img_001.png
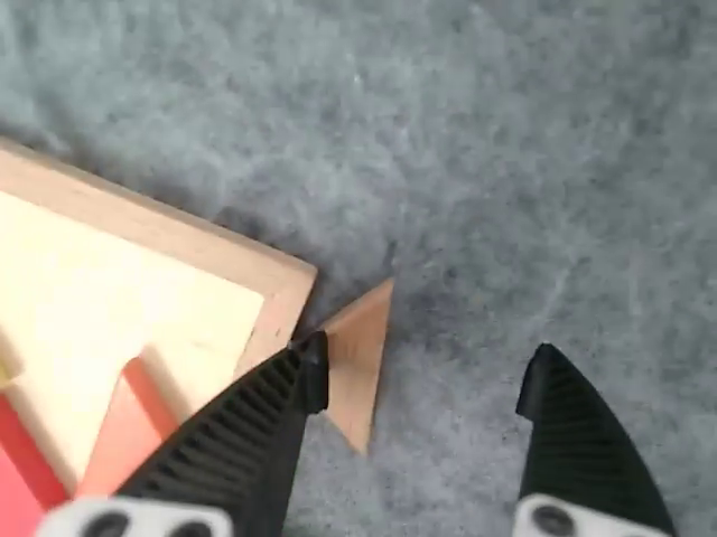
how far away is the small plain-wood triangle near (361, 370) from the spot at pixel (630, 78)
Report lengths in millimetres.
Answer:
About 93 mm
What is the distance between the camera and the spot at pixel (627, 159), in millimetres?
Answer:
About 123 mm
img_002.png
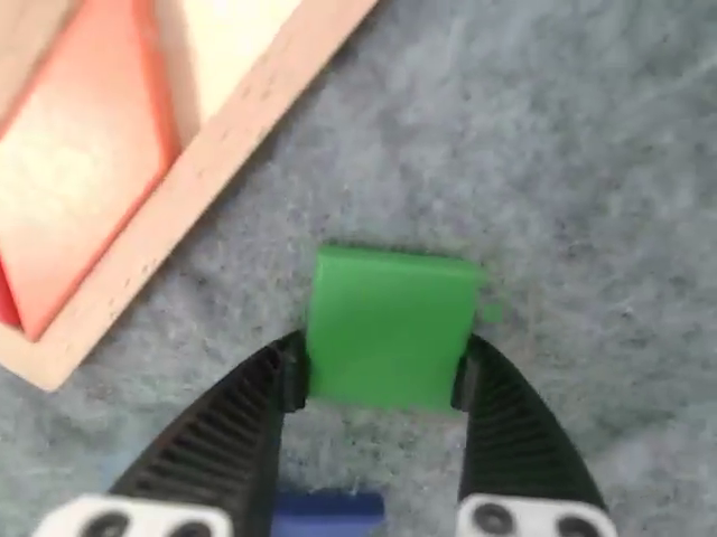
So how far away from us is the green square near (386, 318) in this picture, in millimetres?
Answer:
About 106 mm
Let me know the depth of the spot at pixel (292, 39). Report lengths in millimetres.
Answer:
About 89 mm
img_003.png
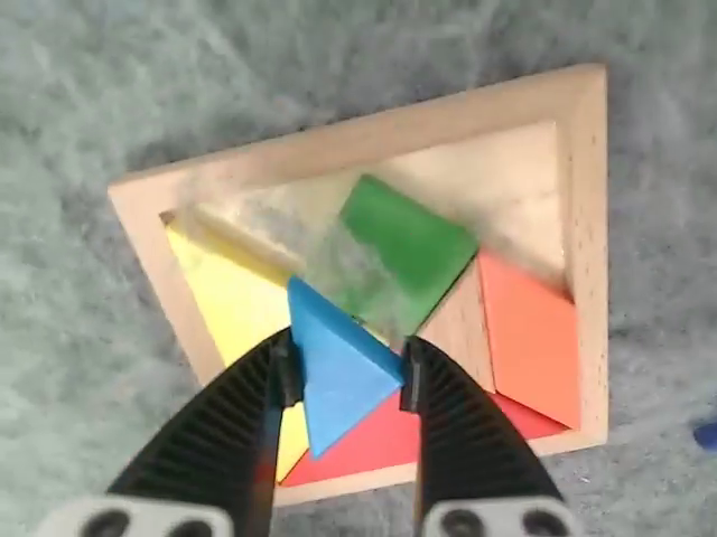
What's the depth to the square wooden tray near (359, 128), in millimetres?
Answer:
About 123 mm
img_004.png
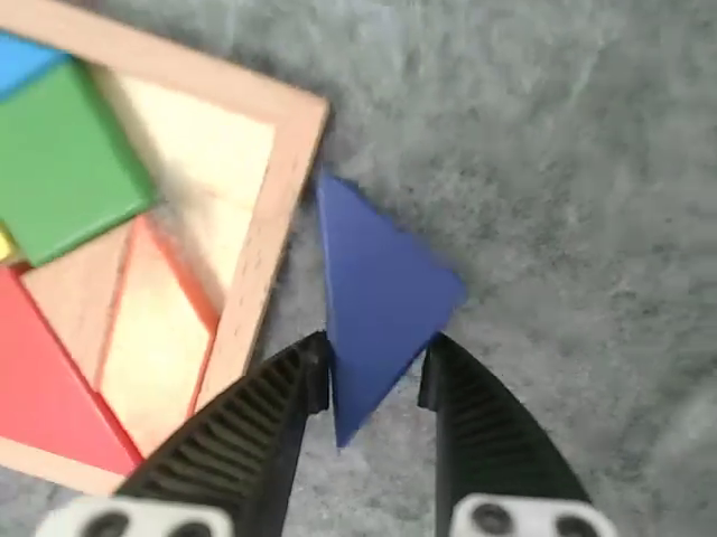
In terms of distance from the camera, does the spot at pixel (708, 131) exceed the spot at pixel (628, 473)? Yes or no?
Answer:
No
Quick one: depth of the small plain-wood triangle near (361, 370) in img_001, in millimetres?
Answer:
About 123 mm
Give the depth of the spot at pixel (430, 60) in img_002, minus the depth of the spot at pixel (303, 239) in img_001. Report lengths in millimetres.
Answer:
-30 mm
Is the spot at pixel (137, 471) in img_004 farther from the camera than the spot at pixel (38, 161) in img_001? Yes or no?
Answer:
No
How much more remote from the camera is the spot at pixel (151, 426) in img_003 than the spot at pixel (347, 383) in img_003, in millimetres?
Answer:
About 61 mm
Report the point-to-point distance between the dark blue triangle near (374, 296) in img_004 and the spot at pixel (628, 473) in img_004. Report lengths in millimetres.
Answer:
About 95 mm
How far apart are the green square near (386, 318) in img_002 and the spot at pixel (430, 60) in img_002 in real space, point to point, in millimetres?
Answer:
About 52 mm
